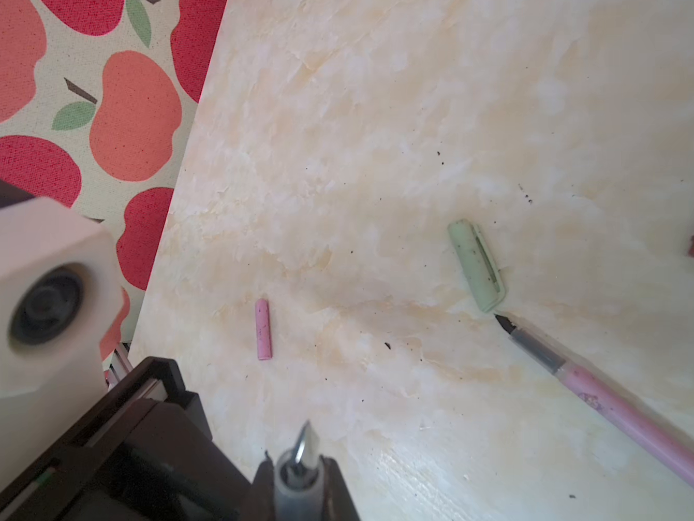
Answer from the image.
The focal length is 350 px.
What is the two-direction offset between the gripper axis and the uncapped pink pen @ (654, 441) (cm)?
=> 16.0 centimeters right, then 4.1 centimeters down
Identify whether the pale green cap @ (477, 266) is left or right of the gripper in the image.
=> right
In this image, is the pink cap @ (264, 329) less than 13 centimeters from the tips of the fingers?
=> no
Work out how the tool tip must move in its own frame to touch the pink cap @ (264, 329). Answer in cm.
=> 2.8 centimeters left, then 11.3 centimeters down, then 23.1 centimeters forward
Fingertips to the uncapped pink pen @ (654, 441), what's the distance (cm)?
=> 17.1 centimeters
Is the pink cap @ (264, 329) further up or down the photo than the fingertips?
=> up
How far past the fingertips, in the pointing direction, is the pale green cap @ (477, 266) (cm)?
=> 13.7 centimeters
